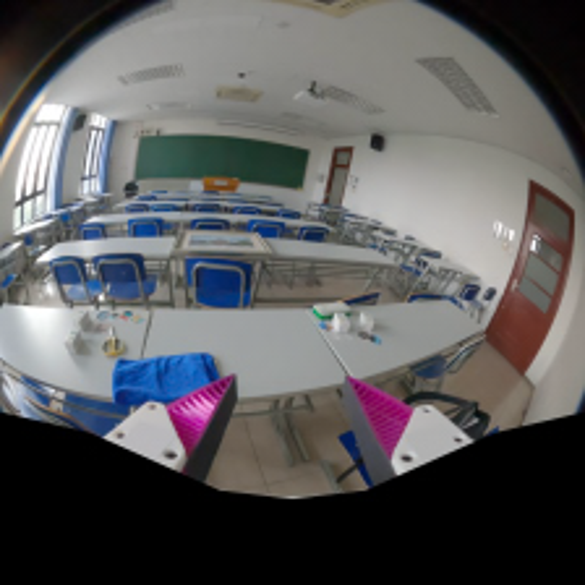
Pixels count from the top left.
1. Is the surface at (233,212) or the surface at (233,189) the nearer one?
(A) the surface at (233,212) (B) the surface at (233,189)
(A)
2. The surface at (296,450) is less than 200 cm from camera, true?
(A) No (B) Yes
(B)
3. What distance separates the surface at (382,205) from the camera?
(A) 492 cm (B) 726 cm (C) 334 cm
(A)
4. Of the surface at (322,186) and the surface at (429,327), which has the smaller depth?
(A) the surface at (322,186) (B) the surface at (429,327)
(B)
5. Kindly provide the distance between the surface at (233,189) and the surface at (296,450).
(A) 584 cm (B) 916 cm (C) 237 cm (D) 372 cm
(A)
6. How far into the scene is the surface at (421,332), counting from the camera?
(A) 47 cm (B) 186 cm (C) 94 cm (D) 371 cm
(C)
